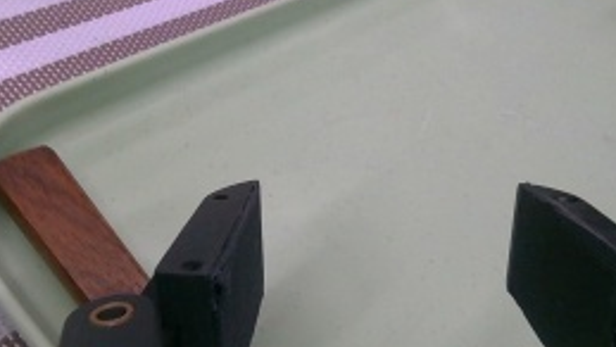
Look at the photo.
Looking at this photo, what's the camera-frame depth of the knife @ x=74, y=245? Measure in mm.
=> 117 mm
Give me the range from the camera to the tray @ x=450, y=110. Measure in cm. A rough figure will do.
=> 20 cm
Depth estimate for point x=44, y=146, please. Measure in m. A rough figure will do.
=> 0.13 m
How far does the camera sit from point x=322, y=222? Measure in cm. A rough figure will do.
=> 15 cm
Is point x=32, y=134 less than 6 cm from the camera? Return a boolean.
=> False
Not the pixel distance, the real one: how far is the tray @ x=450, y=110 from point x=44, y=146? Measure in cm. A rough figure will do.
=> 14 cm
